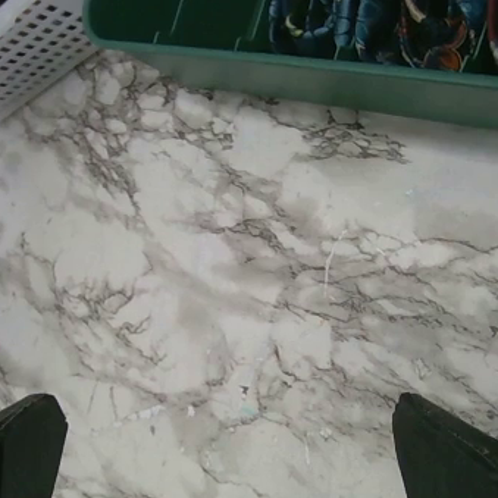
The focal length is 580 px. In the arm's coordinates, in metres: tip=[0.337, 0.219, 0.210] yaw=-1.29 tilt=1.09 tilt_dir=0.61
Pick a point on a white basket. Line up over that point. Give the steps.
White basket: at (47, 5)
Where the gripper would land: (428, 404)
Offset right in the picture ~ -0.206 m
Offset up in the picture ~ 0.262 m
Picture right, in the arm's axes = (cos(yaw), sin(yaw)) = (cos(-1.29), sin(-1.29)) = (0.277, -0.961)
Picture up, in the arm's axes = (-sin(yaw), cos(yaw)) = (0.961, 0.277)
Move = offset right * picture right + offset up * picture up = -0.206 * (0.277, -0.961) + 0.262 * (0.961, 0.277) = (0.195, 0.271) m
New position = tip + move = (0.337, 0.219) + (0.195, 0.271) = (0.532, 0.490) m
Distance to move = sqrt(0.195**2 + 0.271**2) = 0.334 m
Already lined up (within 0.02 m)? 0.334 >= 0.02, so no
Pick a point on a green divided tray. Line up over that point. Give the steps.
Green divided tray: at (199, 28)
Where the gripper would land: (428, 404)
Offset right in the picture ~ -0.106 m
Offset up in the picture ~ 0.224 m
Picture right, in the arm's axes = (cos(yaw), sin(yaw)) = (cos(-1.29), sin(-1.29)) = (0.277, -0.961)
Picture up, in the arm's axes = (-sin(yaw), cos(yaw)) = (0.961, 0.277)
Move = offset right * picture right + offset up * picture up = -0.106 * (0.277, -0.961) + 0.224 * (0.961, 0.277) = (0.186, 0.164) m
New position = tip + move = (0.337, 0.219) + (0.186, 0.164) = (0.523, 0.383) m
Distance to move = sqrt(0.186**2 + 0.164**2) = 0.248 m
Already lined up (within 0.02 m)? 0.248 >= 0.02, so no
